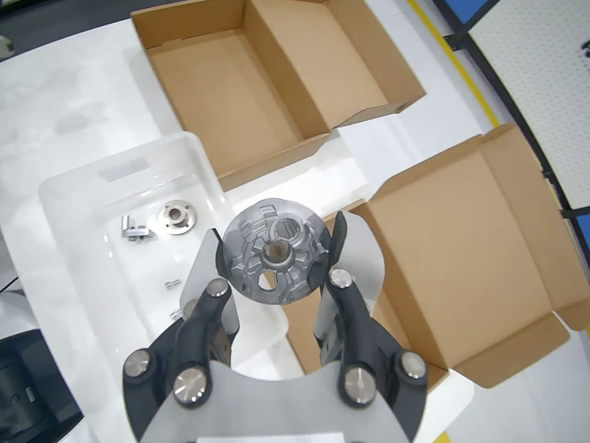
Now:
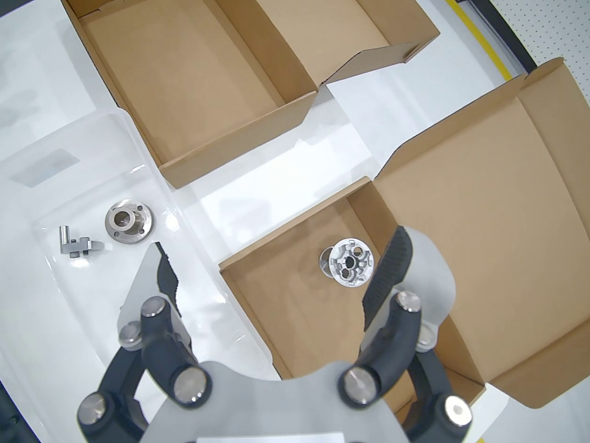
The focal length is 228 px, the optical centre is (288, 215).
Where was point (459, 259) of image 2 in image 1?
[429, 267]
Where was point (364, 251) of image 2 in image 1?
hidden
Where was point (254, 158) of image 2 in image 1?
[276, 177]
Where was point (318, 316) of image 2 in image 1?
[318, 305]
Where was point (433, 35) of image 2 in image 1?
[421, 95]
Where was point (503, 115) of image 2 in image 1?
[465, 162]
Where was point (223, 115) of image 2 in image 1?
[255, 141]
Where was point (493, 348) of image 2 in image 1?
[454, 340]
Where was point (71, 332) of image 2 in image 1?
[119, 302]
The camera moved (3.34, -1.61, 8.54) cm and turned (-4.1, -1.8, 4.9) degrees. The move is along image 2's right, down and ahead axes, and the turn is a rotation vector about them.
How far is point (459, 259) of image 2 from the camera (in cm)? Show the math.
In image 1: (429, 267)
Lens distortion: too large to triangulate
Estimated depth ≈ 26.8 cm
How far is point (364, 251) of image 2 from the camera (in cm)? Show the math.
In image 1: hidden, so can't triangulate
Estimated depth ≈ 26.8 cm
